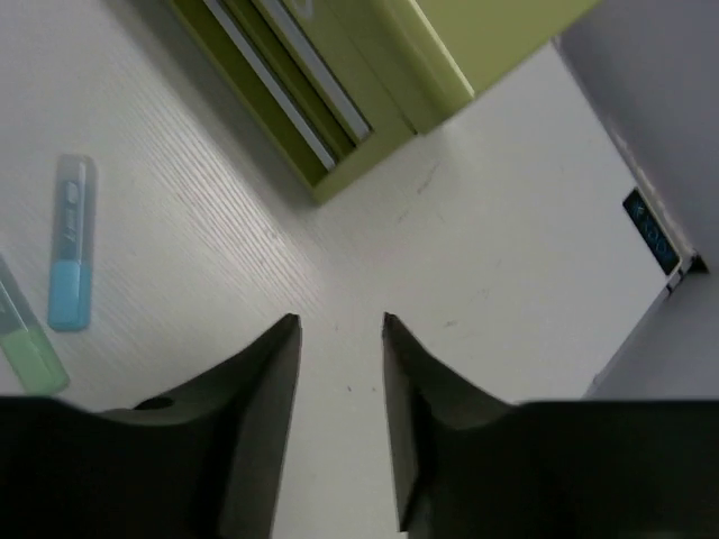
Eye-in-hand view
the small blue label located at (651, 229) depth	50cm.
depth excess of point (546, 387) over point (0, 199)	15cm.
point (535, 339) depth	43cm.
